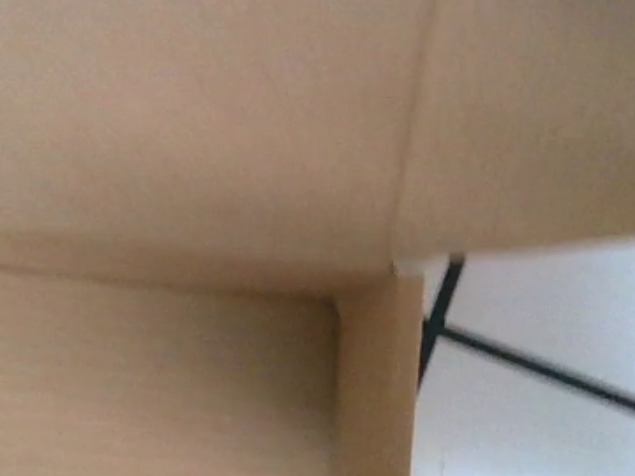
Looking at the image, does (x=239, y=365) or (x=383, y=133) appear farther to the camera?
(x=239, y=365)

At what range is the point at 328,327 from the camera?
167 mm

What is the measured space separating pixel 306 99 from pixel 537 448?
0.361ft

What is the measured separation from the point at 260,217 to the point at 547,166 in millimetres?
43

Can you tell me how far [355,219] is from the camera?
10.9 cm

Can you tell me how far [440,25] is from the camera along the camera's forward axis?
9.4 centimetres

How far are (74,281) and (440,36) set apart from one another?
0.11 m

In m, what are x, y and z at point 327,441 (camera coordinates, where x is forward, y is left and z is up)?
(0.163, -0.002, -0.048)

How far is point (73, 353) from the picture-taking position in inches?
6.42

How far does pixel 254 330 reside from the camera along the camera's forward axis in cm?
16.6

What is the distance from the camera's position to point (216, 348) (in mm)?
165

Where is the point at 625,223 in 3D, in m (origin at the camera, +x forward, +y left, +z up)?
(0.104, -0.045, 0.002)

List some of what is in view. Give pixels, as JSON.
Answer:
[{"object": "side wall", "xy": [374, 473]}]

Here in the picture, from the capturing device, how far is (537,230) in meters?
0.11

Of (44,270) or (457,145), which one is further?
(44,270)

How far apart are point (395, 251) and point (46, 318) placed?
0.10 m

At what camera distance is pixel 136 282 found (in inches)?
6.55
